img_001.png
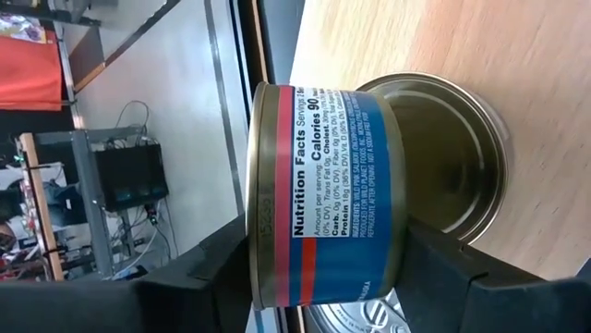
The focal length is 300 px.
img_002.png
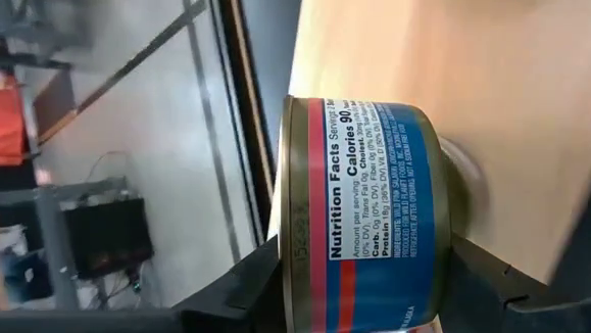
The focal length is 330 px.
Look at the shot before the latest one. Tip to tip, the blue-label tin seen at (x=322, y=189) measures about 6.6 centimetres.
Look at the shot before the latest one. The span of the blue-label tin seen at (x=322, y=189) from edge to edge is 4.4 centimetres.
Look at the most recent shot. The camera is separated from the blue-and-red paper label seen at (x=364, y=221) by 8.0 centimetres.
